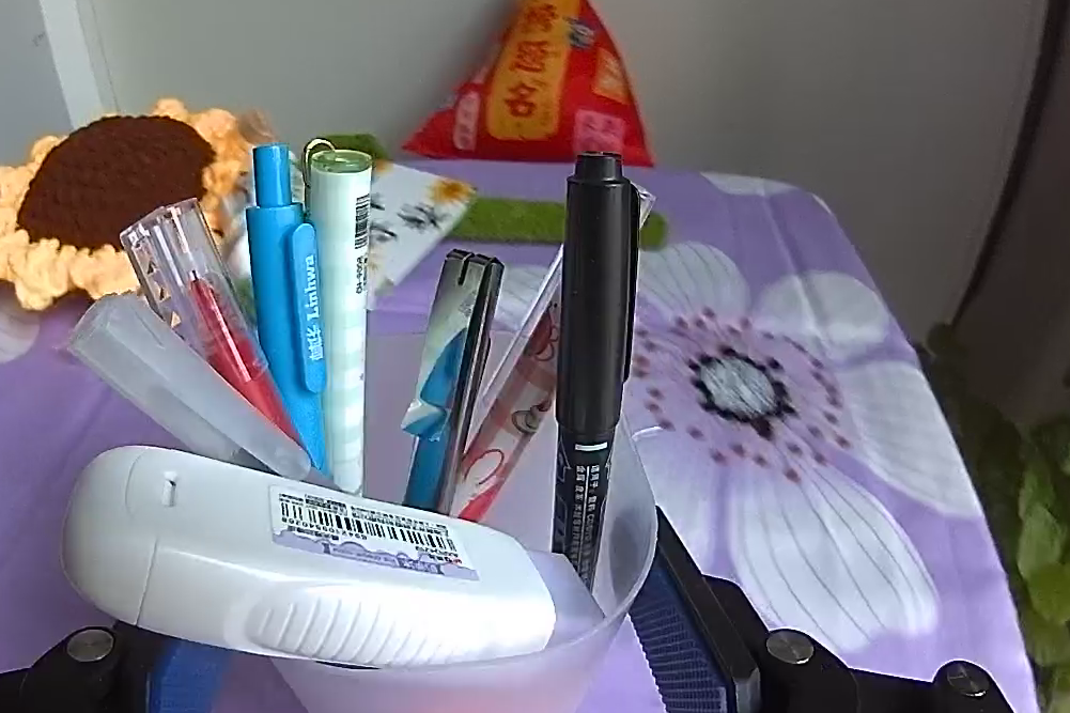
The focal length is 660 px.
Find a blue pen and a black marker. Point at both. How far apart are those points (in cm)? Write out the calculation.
Blue pen: at (291, 297), depth ≈ 10.8 cm
Black marker: at (595, 351), depth ≈ 10.4 cm
Difference in the image plane ≈ 5.1 cm
Depth difference = 10.8 − 10.4 = 0.4 cm
Distance = √(difference in the image plane² + depth difference²) = √(5.1² + 0.4²) = 5.1 cm
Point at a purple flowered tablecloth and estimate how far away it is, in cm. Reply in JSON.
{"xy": [837, 521], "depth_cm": 21.1}
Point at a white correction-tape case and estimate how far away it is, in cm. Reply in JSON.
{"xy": [296, 564], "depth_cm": 7.5}
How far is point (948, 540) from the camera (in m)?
0.194
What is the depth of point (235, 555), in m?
0.072
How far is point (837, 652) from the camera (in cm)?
17.2
